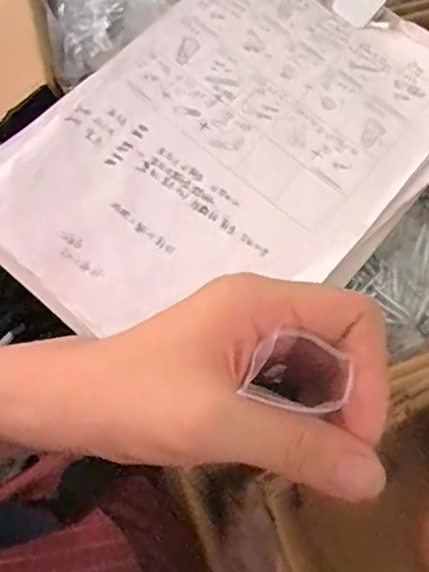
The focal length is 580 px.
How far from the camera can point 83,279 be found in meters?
0.377

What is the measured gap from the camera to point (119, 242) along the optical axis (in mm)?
379

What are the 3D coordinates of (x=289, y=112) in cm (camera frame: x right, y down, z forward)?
(5.3, -12.2, 39.8)

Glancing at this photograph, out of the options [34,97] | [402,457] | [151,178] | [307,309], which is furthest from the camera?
[34,97]

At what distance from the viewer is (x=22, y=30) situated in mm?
477

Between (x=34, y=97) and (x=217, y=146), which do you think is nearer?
(x=217, y=146)

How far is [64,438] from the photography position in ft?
0.727

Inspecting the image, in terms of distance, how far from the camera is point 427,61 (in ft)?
1.289

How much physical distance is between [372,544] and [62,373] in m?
0.232

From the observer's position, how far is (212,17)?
415 mm

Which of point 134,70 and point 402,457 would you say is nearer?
point 402,457

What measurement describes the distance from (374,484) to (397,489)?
0.559ft

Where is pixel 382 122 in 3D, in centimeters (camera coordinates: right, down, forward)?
(11.8, -11.5, 39.4)

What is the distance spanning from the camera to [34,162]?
0.395 meters

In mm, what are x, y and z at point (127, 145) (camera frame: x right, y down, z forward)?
(-60, -97, 396)

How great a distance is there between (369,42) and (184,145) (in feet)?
0.517

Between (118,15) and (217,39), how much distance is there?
9.0 centimetres

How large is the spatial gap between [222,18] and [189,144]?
104mm

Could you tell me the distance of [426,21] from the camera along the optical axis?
0.435m

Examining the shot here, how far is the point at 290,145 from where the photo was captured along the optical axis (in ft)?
1.283

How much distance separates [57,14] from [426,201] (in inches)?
12.85

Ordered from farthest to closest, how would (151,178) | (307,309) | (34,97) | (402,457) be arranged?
(34,97) > (151,178) > (402,457) > (307,309)

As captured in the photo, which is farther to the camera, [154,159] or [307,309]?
[154,159]
